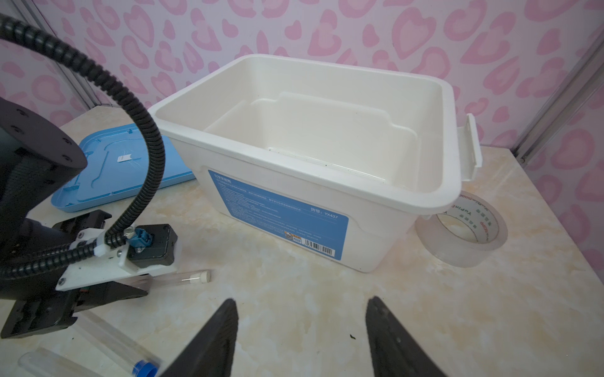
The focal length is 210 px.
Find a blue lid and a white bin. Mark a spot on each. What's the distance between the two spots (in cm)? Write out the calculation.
Blue lid: pixel (110, 181), depth ≈ 41.4 cm
White bin: pixel (319, 150), depth ≈ 42.4 cm
Offset across the image ≈ 41.6 cm
Depth offset = 42.4 − 41.4 = 1.0 cm
Straight-line distance = √(offset across the image² + depth offset²) = √(41.6² + 1.0²) = 41.6 cm
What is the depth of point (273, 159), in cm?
18.4
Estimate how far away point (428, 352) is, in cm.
23.3
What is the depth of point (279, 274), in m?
0.294
